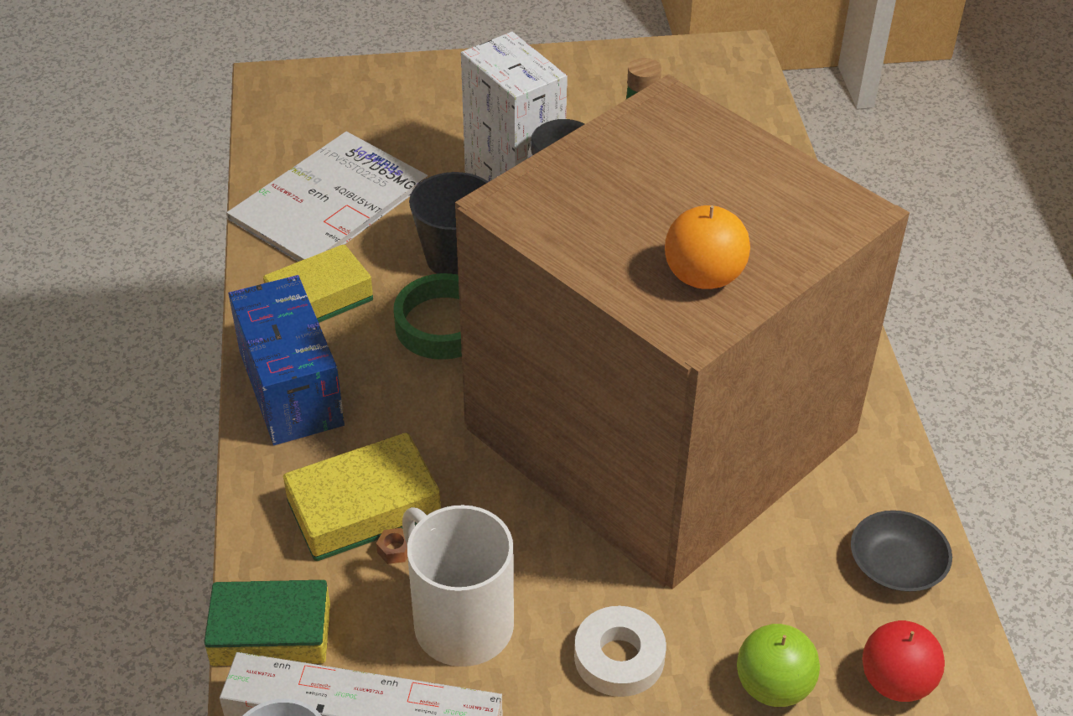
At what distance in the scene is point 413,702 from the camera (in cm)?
111.3

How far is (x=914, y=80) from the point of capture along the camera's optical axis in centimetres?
292.7

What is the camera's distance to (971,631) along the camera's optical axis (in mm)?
1208

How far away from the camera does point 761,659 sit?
44.38 inches

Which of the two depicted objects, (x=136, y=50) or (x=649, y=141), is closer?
(x=649, y=141)

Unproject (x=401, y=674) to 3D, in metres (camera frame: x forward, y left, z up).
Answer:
(1.177, 0.106, -0.248)

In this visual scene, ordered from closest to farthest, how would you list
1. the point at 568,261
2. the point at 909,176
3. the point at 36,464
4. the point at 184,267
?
the point at 568,261 < the point at 36,464 < the point at 184,267 < the point at 909,176

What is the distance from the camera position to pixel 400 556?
1.246 m

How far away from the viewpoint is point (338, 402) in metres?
1.333

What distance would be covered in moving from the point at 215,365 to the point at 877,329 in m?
1.380

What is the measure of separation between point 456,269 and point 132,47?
1.756 m

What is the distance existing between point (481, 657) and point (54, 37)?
2.234m

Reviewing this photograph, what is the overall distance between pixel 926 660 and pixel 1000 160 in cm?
181.8

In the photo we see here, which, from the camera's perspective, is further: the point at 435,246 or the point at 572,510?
the point at 435,246

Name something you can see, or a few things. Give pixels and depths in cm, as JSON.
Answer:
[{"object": "sponge", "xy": [268, 620], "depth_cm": 117.3}]

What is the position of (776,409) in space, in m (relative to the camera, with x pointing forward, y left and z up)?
(1.189, -0.190, -0.041)

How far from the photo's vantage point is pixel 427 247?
147.1cm

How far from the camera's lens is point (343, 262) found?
4.798 feet
